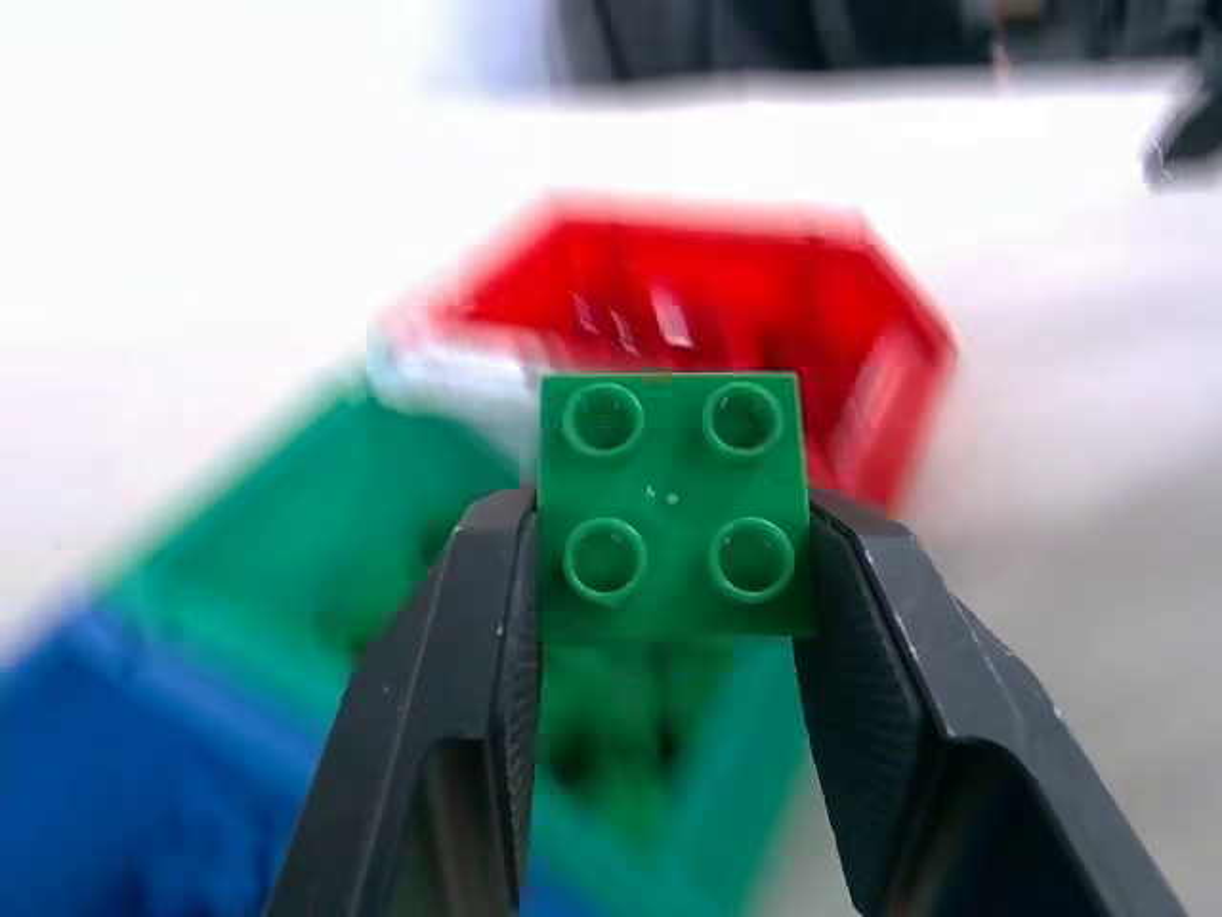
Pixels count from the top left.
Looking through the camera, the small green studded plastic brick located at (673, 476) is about 0.09 m away.
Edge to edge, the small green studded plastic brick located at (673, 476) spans 0.03 m.
